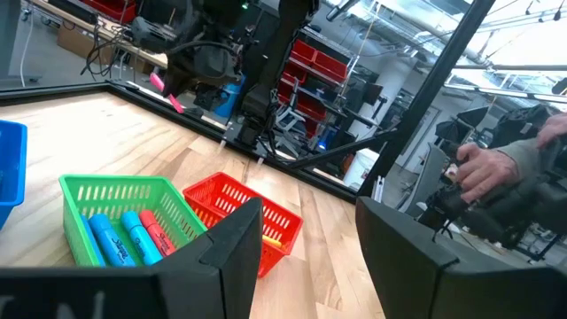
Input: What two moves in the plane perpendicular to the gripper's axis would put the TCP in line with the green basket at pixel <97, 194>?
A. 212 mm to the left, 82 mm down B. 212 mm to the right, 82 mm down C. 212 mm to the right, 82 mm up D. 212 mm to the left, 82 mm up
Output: A
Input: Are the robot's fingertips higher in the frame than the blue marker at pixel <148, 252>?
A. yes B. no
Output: A
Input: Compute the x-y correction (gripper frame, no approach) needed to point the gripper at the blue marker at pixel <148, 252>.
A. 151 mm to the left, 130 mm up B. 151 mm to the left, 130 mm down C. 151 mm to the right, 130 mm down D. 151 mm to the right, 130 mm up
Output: B
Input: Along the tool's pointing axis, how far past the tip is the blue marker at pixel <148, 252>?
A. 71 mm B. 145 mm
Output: B
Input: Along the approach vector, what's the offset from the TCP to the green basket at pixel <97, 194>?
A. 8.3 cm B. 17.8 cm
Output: B
